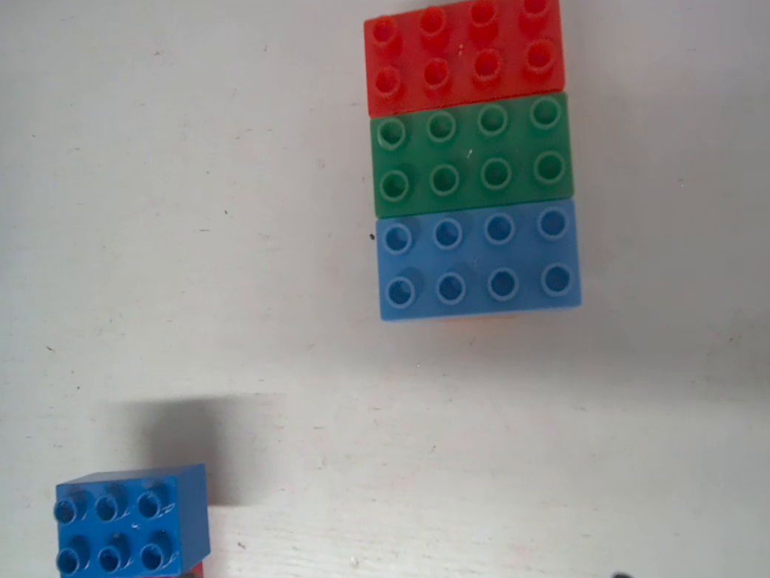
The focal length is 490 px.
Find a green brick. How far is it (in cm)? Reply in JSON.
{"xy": [469, 152], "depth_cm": 15.9}
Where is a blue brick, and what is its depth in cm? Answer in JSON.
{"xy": [480, 259], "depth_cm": 15.6}
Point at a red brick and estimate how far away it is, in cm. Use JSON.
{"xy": [462, 49], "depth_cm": 16.1}
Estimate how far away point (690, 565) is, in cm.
17.9
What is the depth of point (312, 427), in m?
0.203
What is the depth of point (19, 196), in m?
0.230
